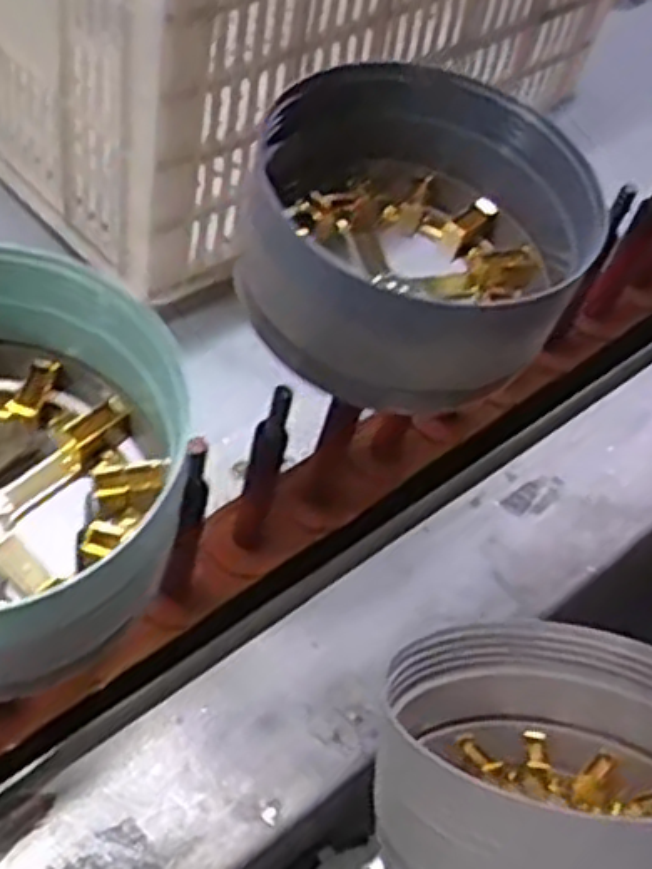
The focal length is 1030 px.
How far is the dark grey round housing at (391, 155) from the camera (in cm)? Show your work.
Edges: (234, 235), (607, 232)
True size ≈ 15.1 cm
Size in the image = √((607 − 234)² + (235 − 232)²) = 373 px
Distance = focal length × true size ÷ size in the image = 1030 × 15.1 ÷ 373 = 41.7 cm
